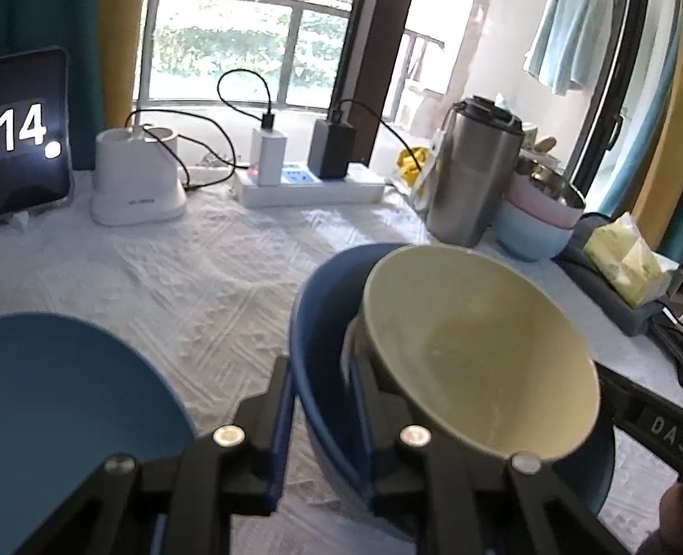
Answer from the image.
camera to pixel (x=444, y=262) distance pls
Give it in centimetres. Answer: About 17.7 cm
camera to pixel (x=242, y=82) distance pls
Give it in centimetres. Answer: About 171.7 cm
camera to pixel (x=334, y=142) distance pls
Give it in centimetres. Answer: About 39.6 cm
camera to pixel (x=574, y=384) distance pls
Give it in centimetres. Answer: About 14.2 cm
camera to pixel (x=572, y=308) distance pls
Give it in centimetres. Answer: About 36.0 cm
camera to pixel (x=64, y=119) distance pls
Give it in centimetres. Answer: About 26.5 cm
